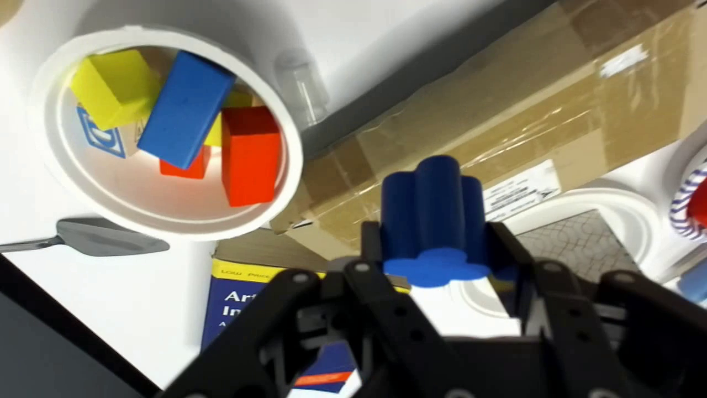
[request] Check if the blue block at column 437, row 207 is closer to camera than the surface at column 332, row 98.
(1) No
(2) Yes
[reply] 2
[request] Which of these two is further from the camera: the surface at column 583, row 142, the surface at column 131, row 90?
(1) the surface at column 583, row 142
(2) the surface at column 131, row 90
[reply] 1
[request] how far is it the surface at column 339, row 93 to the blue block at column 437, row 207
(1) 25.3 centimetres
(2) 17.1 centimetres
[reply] 2
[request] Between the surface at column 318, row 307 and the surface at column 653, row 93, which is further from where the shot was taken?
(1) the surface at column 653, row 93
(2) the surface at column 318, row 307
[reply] 1
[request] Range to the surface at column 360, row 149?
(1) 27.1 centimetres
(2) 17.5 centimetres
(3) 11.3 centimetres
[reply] 1
